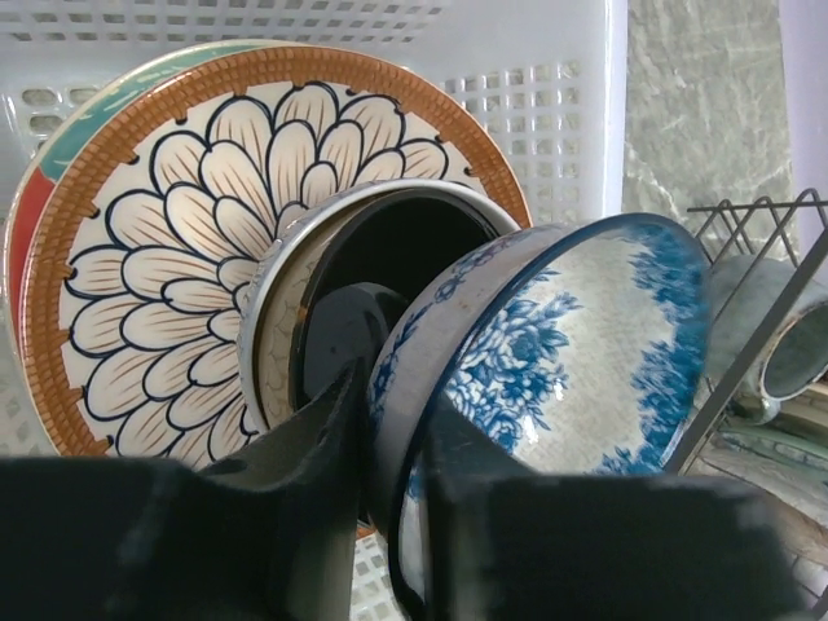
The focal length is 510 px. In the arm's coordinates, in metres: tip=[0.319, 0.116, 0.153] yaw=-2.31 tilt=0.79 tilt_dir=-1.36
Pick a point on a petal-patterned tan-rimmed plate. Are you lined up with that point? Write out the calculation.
Petal-patterned tan-rimmed plate: at (159, 223)
Where the gripper would land if it went straight down: (371, 359)
Error right in the picture ≈ -0.052 m
Error up in the picture ≈ 0.039 m
Picture right, in the arm's axes = (cos(yaw), sin(yaw)) = (cos(-2.31), sin(-2.31)) = (-0.674, -0.739)
Picture up, in the arm's axes = (-sin(yaw), cos(yaw)) = (0.739, -0.674)
Move = error right · picture right + error up · picture up = -0.052 · (-0.674, -0.739) + 0.039 · (0.739, -0.674) = (0.064, 0.012) m
New position = tip + move = (0.319, 0.116) + (0.064, 0.012) = (0.383, 0.128) m
Length of the move = √(0.064² + 0.012²) = 0.065 m
Lined up (within 0.02 m)? 0.065 ≥ 0.02, so no
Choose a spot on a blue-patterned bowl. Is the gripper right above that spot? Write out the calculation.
Blue-patterned bowl: at (562, 335)
Where the gripper would land if it went straight down: (371, 359)
Error right in the picture ≈ 0.060 m
Error up in the picture ≈ 0.005 m
Picture right, in the arm's axes = (cos(yaw), sin(yaw)) = (cos(-2.31), sin(-2.31)) = (-0.674, -0.739)
Picture up, in the arm's axes = (-sin(yaw), cos(yaw)) = (0.739, -0.674)
Move = error right · picture right + error up · picture up = 0.060 · (-0.674, -0.739) + 0.005 · (0.739, -0.674) = (-0.037, -0.048) m
New position = tip + move = (0.319, 0.116) + (-0.037, -0.048) = (0.282, 0.068) m
Length of the move = √((-0.037)² + (-0.048)²) = 0.061 m
Lined up (within 0.02 m)? 0.061 ≥ 0.02, so no
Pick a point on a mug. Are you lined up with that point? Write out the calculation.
Mug: at (792, 361)
Where the gripper would land if it went straight down: (371, 359)
Error right in the picture ≈ 0.345 m
Error up in the picture ≈ -0.070 m
Picture right, in the arm's axes = (cos(yaw), sin(yaw)) = (cos(-2.31), sin(-2.31)) = (-0.674, -0.739)
Picture up, in the arm's axes = (-sin(yaw), cos(yaw)) = (0.739, -0.674)
Move = error right · picture right + error up · picture up = 0.345 · (-0.674, -0.739) + (-0.070) · (0.739, -0.674) = (-0.284, -0.208) m
New position = tip + move = (0.319, 0.116) + (-0.284, -0.208) = (0.035, -0.092) m
Length of the move = √((-0.284)² + (-0.208)²) = 0.352 m
Lined up (within 0.02 m)? 0.352 ≥ 0.02, so no
